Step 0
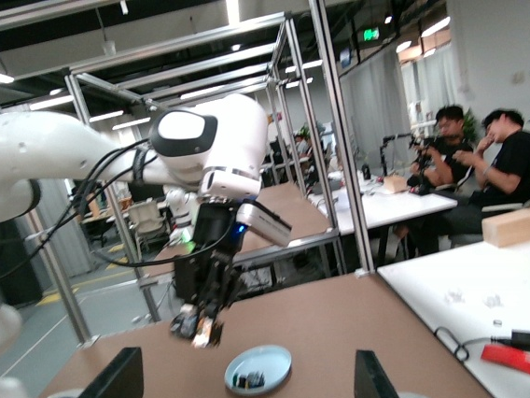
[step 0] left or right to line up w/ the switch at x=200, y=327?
left
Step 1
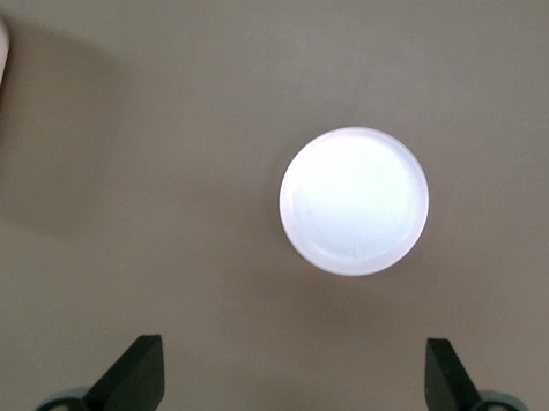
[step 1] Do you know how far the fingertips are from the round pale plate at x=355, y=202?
16.4 inches
